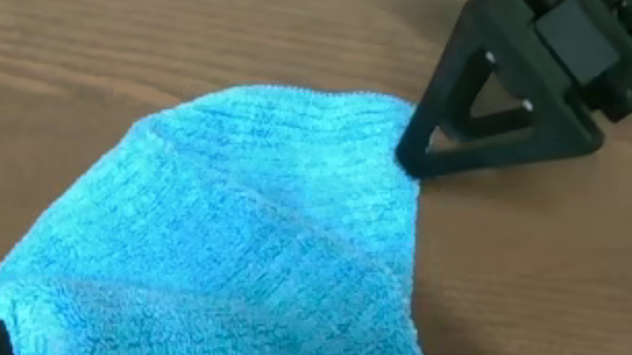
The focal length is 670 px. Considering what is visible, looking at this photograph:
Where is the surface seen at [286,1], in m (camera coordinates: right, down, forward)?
(-0.018, -0.103, 0.384)

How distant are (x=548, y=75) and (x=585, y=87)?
0.013 meters

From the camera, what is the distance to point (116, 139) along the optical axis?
0.979 ft

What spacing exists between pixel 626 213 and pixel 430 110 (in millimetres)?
116

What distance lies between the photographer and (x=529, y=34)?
0.733ft

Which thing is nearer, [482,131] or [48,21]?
[482,131]

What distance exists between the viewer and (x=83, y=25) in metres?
0.345

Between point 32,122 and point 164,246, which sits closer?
point 164,246

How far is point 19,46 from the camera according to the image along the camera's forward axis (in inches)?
12.98

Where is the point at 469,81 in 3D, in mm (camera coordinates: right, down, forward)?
(58, -37, 253)

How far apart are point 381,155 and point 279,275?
8.1 cm

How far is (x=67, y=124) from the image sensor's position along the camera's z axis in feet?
0.986

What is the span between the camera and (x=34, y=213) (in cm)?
26.8

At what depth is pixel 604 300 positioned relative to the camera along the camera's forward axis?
0.277 metres

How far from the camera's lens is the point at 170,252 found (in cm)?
22.9

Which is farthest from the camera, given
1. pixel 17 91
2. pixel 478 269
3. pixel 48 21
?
pixel 48 21

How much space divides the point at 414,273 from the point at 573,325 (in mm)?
65

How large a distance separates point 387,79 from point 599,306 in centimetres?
14.9

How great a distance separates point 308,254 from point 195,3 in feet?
0.640

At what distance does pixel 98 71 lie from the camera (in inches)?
12.79

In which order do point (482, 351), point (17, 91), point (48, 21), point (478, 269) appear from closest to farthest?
point (482, 351) → point (478, 269) → point (17, 91) → point (48, 21)

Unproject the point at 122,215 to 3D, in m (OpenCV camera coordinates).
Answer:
(-0.067, 0.013, 0.235)

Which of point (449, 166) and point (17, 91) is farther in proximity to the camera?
point (17, 91)
